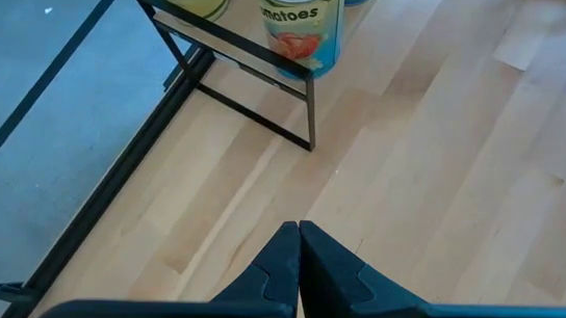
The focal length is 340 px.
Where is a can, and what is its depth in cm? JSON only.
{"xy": [301, 9], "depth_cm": 23.3}
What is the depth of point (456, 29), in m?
0.466
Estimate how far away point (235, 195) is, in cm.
45.2
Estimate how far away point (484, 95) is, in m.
0.435
